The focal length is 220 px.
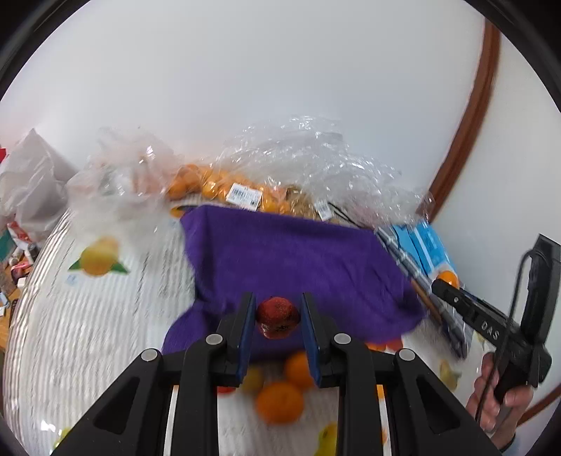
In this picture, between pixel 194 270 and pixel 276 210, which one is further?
pixel 276 210

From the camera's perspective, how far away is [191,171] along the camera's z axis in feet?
1.198

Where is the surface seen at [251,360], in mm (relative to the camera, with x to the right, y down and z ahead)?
(-22, 103, 170)

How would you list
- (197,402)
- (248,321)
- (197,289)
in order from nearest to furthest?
1. (197,402)
2. (248,321)
3. (197,289)

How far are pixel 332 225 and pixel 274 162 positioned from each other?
0.169 metres

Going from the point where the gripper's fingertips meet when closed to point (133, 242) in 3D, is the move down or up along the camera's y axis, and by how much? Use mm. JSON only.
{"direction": "up", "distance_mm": 35}

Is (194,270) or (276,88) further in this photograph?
(276,88)

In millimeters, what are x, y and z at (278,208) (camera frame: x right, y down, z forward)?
(2, -62, 383)

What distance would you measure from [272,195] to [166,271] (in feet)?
0.760

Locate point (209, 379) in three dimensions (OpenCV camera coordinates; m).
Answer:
(-0.021, 0.042, 0.055)

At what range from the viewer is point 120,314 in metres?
0.170

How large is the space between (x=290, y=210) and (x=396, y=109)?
40.0 cm

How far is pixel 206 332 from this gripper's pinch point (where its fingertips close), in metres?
0.080

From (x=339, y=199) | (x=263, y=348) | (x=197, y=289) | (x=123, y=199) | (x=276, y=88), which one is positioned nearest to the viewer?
(x=263, y=348)

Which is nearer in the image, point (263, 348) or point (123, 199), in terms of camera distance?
point (263, 348)

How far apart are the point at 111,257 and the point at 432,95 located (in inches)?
31.62

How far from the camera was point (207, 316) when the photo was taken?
7.06 inches

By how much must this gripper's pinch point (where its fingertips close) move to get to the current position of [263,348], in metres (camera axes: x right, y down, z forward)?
(-0.011, 0.056, 0.039)

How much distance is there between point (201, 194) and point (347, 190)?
1.061 ft

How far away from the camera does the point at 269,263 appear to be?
0.973ft

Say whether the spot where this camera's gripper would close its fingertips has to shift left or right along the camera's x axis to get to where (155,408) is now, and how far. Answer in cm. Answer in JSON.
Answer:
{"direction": "left", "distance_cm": 3.7}

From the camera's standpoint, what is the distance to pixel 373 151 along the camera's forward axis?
1.590 feet

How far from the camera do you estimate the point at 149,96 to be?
28.6 centimetres

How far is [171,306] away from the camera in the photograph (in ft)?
0.667

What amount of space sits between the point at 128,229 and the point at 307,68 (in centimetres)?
43.4

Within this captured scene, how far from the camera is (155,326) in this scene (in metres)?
0.180

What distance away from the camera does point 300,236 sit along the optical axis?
358 mm
